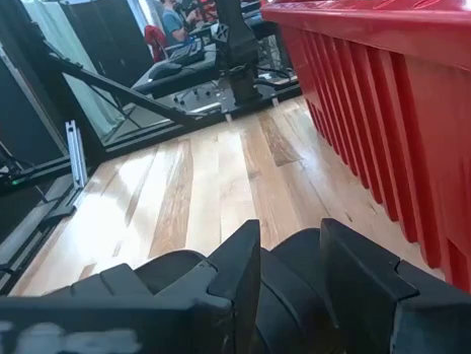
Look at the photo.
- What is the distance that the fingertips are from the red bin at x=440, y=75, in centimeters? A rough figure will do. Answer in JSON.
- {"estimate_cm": 9}
